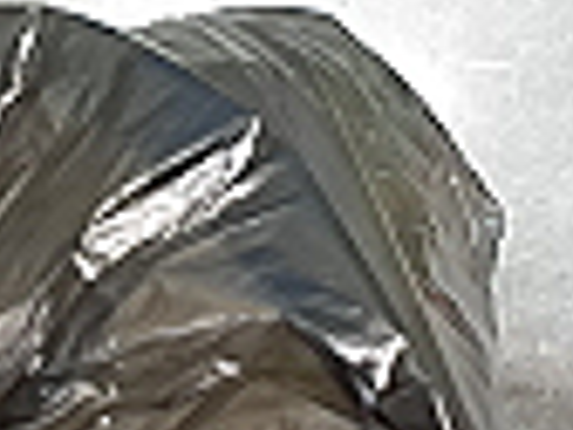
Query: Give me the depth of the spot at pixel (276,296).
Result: 5.2 in
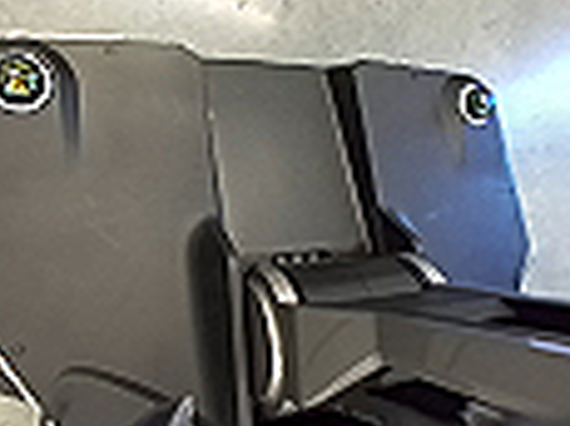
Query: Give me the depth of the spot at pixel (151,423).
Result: 3.9 in
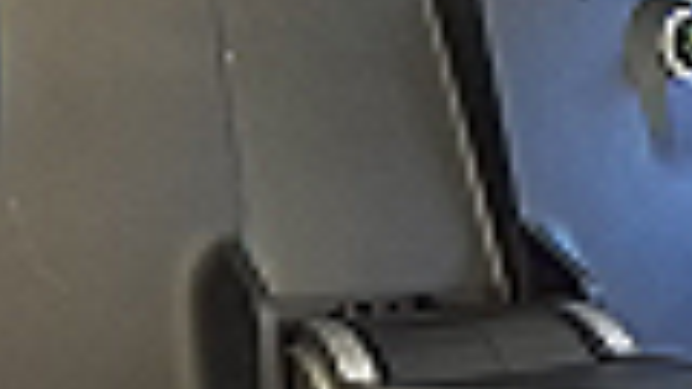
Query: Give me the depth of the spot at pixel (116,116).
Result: 17.2 in
